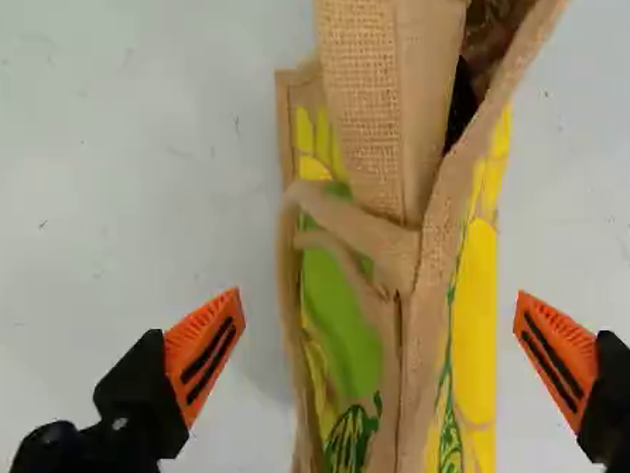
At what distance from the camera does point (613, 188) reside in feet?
1.07

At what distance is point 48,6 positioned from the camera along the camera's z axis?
1.263ft

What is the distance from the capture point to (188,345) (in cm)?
14.5

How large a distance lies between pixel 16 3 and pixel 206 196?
10.72 inches

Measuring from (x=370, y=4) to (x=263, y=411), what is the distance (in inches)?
19.55

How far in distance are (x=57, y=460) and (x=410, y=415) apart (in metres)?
0.11

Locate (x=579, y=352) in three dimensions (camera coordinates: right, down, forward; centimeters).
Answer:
(10.1, 4.5, 11.3)

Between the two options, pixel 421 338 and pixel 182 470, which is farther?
pixel 182 470

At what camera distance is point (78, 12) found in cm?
38.1

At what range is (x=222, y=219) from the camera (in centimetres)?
41.5

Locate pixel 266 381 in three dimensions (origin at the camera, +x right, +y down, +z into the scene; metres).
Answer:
(-0.060, 0.190, 0.463)

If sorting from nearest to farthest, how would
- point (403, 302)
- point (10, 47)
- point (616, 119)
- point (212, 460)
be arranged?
point (403, 302) → point (616, 119) → point (10, 47) → point (212, 460)

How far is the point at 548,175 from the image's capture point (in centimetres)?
33.7

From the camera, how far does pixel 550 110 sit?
32.0 cm

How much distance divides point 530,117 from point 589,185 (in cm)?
10.7

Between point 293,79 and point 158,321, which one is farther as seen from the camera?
point 158,321

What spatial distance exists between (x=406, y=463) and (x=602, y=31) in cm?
42.7

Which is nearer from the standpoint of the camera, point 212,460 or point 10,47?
point 10,47

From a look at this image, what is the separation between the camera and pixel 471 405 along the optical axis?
0.746ft

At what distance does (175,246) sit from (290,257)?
15.1cm

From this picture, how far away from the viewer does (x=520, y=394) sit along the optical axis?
41.1 centimetres

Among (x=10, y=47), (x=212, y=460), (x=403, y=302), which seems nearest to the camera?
(x=403, y=302)

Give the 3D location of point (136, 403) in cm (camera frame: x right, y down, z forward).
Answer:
(-5.6, 5.3, 12.0)
